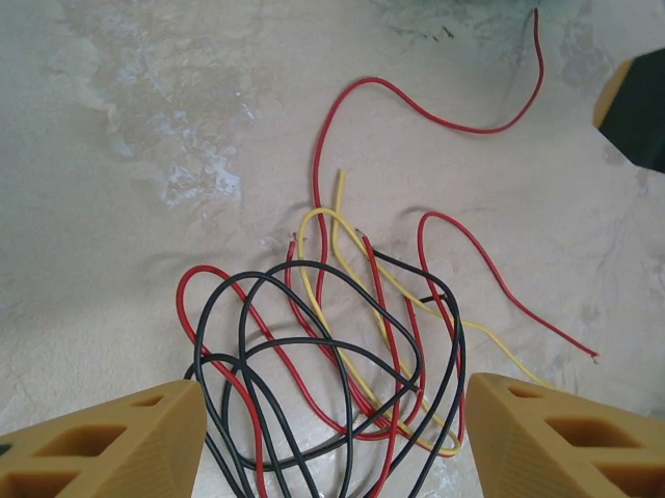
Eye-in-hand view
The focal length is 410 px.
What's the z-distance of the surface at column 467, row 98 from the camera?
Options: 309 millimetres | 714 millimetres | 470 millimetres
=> 309 millimetres
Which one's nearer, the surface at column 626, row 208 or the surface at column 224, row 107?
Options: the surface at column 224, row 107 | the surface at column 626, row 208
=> the surface at column 224, row 107
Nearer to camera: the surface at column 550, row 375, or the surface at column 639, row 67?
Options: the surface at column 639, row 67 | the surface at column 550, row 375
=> the surface at column 639, row 67
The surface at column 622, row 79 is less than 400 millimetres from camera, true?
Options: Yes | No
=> Yes
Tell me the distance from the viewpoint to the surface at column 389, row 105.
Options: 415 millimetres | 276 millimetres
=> 276 millimetres
